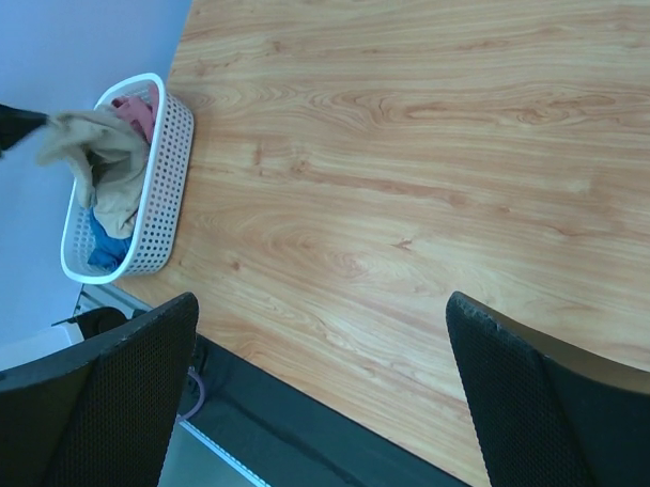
How far is the basket at pixel 171,182 from me, looking through this camera?
A: 1050mm
B: 673mm
C: 431mm
=> B
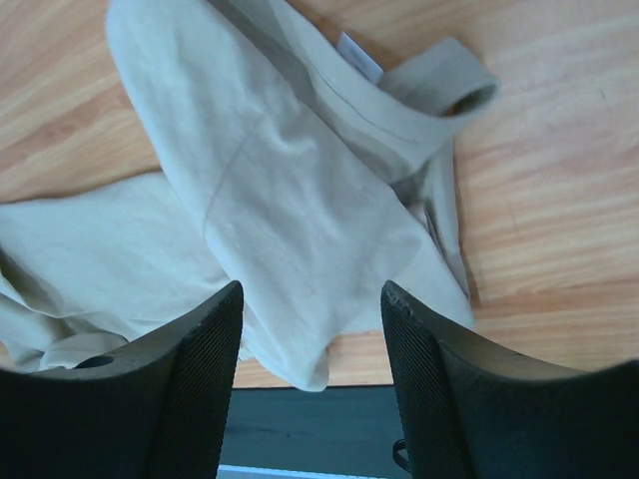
How far is pixel 262,62 from me, looking through this camera?
A: 60mm
B: 87mm
C: 182mm
D: 126mm
=> C
